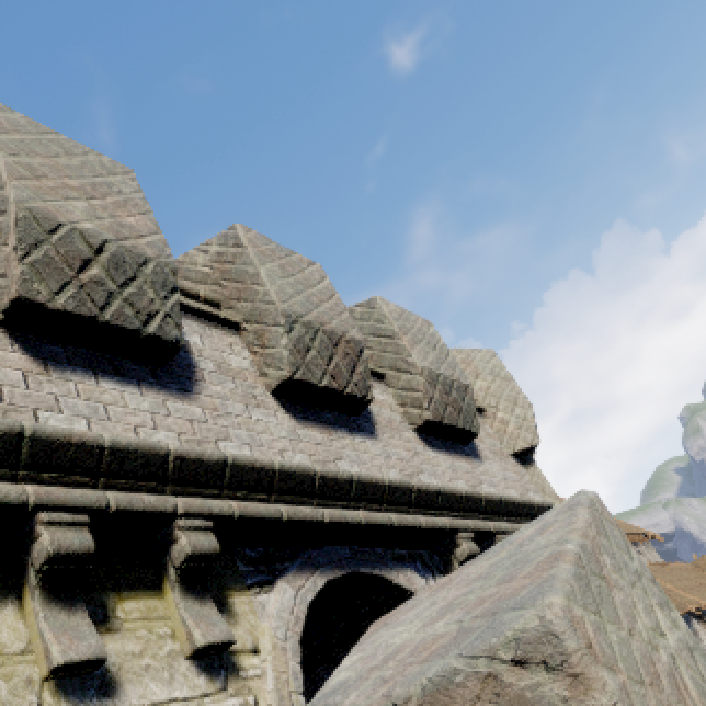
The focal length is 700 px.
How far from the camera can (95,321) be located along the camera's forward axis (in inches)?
184

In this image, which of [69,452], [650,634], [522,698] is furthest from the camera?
[69,452]

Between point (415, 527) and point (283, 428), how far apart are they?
1812 mm

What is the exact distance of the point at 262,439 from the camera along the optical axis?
569cm

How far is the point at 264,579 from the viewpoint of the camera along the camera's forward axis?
5.24 m

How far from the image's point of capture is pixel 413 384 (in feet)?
27.6

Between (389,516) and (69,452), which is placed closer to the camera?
(69,452)

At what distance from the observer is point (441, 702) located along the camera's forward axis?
2030 mm

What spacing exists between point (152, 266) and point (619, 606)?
13.3 ft

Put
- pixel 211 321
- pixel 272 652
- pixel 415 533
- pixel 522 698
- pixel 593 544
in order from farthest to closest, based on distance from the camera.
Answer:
pixel 415 533
pixel 211 321
pixel 272 652
pixel 593 544
pixel 522 698

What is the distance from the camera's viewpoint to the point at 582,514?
9.23 feet

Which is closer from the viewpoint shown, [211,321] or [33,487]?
[33,487]

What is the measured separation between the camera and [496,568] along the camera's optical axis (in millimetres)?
2821

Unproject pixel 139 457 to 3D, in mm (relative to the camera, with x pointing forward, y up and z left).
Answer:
(4413, -690, 1396)

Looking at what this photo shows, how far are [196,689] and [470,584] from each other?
2.18 meters

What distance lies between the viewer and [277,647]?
471 centimetres

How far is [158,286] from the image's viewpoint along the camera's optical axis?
5.26 metres

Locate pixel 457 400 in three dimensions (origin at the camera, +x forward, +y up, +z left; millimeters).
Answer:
(8954, -652, -1276)

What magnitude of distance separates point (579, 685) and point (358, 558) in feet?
15.2

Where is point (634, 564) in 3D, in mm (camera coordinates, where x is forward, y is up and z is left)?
(2801, -857, -1113)

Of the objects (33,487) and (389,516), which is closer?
(33,487)

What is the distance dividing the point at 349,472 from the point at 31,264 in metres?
3.21

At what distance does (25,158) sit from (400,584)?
4.77 meters
